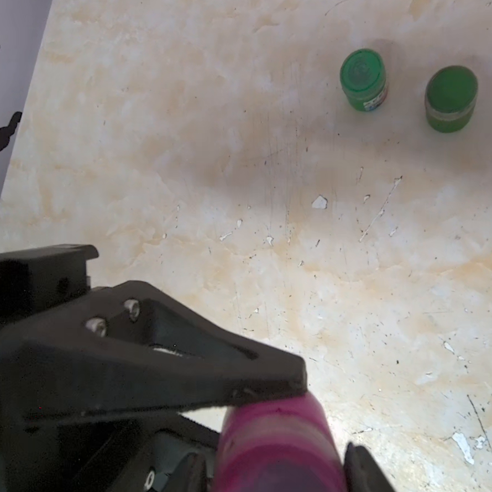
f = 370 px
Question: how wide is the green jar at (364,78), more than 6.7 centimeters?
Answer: no

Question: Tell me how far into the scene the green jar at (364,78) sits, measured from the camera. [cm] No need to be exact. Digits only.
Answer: 28

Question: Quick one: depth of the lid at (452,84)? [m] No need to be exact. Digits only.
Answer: 0.25

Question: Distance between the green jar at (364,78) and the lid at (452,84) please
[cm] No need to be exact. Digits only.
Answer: 6

